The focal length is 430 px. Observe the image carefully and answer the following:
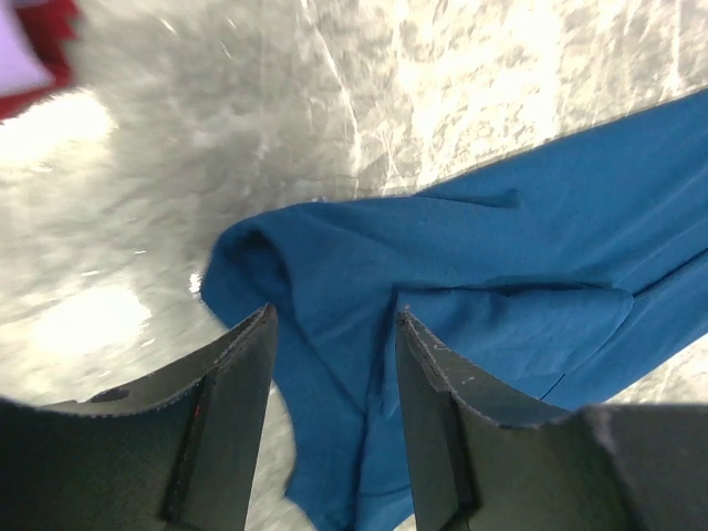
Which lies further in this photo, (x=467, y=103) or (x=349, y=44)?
(x=467, y=103)

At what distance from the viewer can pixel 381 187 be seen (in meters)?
0.22

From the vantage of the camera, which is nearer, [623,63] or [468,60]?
[468,60]

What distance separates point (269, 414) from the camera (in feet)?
0.78

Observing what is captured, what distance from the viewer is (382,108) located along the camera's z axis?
20.7cm

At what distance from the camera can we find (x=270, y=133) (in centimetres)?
19.0

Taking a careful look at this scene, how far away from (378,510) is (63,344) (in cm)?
19.6

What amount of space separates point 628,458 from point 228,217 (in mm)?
183

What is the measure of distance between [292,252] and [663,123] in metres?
0.26

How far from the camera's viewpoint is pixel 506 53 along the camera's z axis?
22.5cm

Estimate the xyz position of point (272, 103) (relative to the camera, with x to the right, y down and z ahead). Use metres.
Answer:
(-0.034, -0.071, 0.186)

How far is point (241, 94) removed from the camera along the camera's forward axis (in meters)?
0.18

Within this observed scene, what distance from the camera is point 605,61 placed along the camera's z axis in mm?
254

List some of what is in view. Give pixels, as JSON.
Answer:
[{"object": "red t-shirt", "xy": [53, 16]}]

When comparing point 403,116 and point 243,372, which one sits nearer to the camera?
point 243,372

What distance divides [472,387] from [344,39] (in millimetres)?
165

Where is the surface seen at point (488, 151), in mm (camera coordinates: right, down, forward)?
(76, -65, 240)

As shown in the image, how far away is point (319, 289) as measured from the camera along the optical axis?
0.691 feet
